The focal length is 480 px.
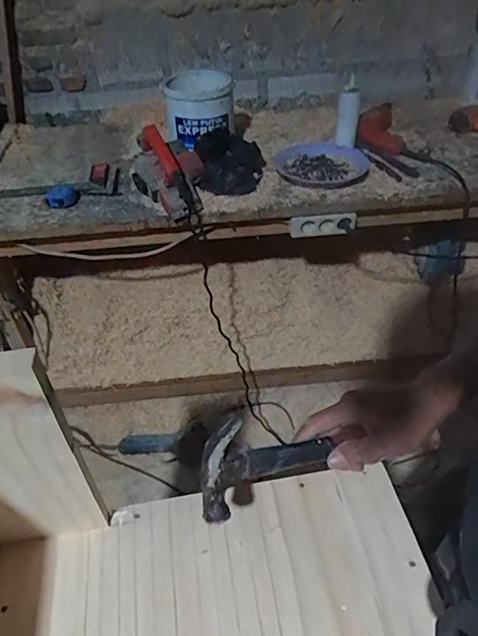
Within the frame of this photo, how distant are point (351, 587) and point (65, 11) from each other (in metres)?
1.68

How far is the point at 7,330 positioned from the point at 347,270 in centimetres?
107.8

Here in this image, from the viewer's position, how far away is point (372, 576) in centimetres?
51.8

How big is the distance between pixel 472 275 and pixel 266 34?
1.00 meters

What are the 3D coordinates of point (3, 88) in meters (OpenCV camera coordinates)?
(-0.745, -0.726, 1.516)

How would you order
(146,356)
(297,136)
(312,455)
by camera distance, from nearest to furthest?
(312,455) → (297,136) → (146,356)

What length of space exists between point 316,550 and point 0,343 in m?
1.42

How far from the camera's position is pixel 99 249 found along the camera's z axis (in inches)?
45.97

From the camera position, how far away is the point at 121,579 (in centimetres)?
52.1

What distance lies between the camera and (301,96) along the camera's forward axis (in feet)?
5.20

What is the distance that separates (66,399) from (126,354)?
22.0 centimetres

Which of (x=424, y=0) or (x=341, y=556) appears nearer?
(x=341, y=556)

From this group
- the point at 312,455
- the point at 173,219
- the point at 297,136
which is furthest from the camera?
the point at 297,136

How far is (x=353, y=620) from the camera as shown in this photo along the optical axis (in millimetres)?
488

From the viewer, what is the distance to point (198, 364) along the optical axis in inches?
59.33

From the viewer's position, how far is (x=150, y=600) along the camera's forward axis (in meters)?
0.50

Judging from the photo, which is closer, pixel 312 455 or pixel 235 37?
pixel 312 455

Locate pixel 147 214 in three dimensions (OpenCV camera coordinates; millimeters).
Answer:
(-210, -238, 1106)

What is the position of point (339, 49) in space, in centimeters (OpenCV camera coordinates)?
(32.0, -85.3, 152.2)

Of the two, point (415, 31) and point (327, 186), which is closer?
point (327, 186)

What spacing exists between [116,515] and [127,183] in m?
0.87

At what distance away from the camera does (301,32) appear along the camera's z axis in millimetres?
1482

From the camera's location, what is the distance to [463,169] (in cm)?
119.6
